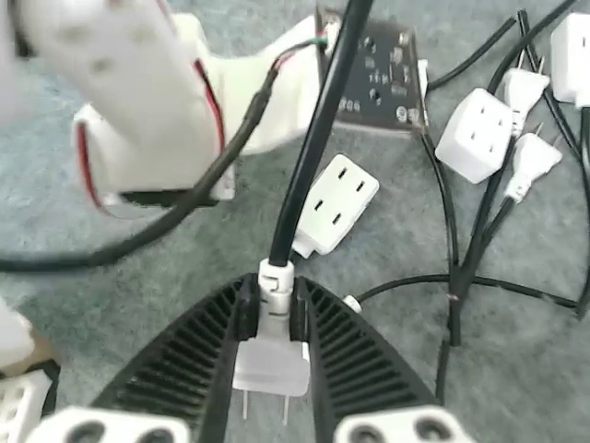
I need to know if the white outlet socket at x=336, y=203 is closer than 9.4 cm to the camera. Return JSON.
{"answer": false}

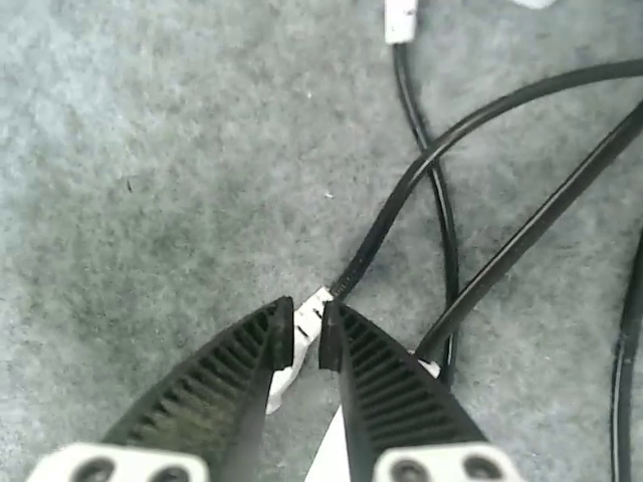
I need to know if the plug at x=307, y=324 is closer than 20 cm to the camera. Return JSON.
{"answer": true}

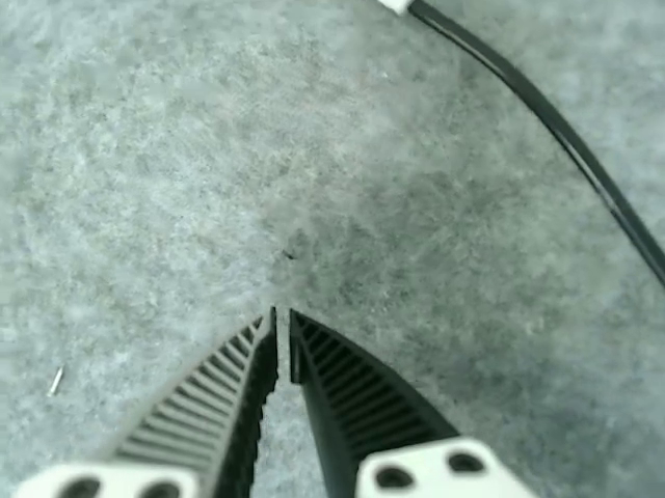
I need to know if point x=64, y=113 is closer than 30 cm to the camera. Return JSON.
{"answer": true}

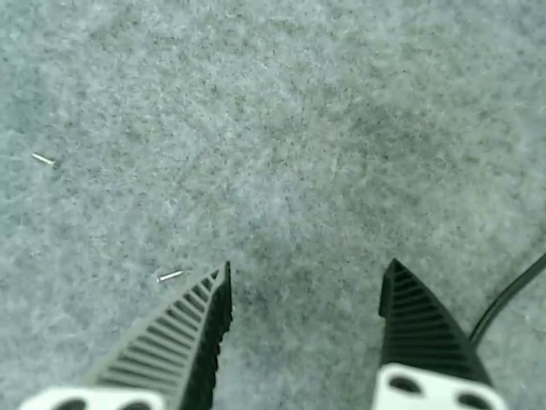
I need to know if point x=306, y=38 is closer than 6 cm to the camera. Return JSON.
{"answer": false}

